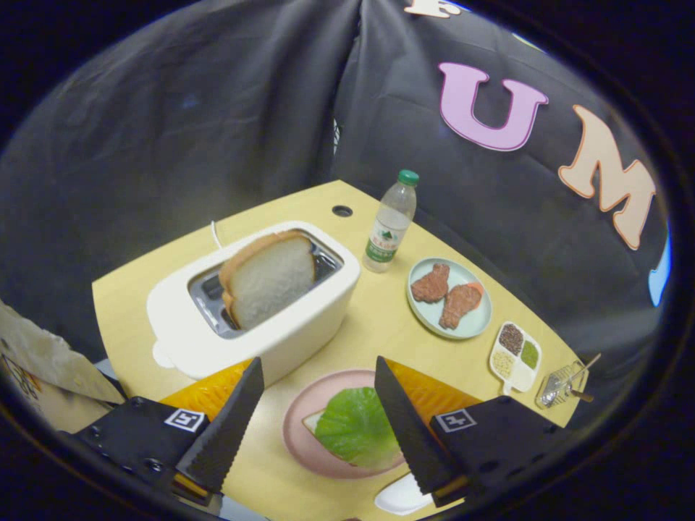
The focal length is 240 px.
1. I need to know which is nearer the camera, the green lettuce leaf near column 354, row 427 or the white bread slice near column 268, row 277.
The white bread slice.
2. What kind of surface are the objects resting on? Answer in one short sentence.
They are on a pale yellow tabletop.
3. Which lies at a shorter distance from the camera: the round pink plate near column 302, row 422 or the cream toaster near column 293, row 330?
The cream toaster.
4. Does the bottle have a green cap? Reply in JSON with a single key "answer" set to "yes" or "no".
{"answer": "yes"}
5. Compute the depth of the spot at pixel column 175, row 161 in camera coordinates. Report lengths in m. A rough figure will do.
About 0.42 meters.
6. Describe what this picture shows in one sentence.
A two-jawed gripper hovers over a table holding a toaster with bread in it, a bottle, a plate with a green leaf, a plate of brown meat-like pieces and a small divided dish.
